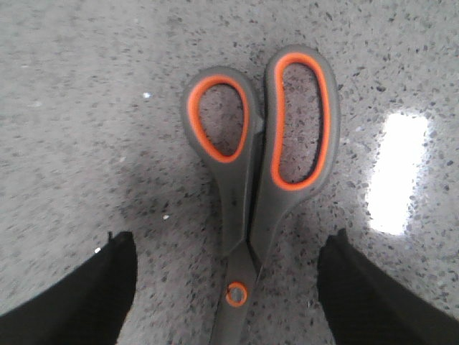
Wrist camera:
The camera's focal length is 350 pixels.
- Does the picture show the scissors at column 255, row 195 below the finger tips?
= no
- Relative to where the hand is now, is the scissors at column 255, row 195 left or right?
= right
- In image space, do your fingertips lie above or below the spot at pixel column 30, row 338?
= above
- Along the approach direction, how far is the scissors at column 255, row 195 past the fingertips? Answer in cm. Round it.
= 6
